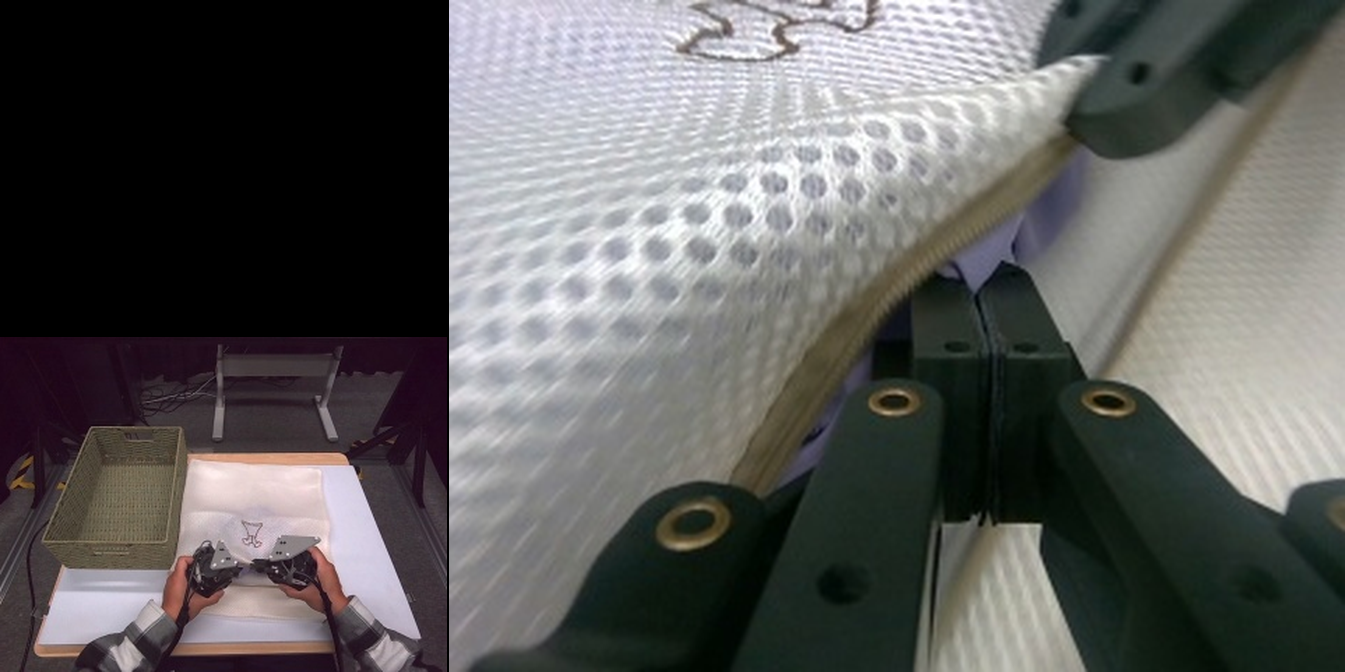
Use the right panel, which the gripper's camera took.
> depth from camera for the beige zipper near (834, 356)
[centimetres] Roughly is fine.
~9 cm
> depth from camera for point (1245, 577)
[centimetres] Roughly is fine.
~4 cm
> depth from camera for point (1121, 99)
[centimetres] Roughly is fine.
~9 cm
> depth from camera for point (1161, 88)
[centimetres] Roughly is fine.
~9 cm
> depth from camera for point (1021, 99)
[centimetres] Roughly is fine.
~9 cm
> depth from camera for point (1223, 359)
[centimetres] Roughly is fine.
~15 cm
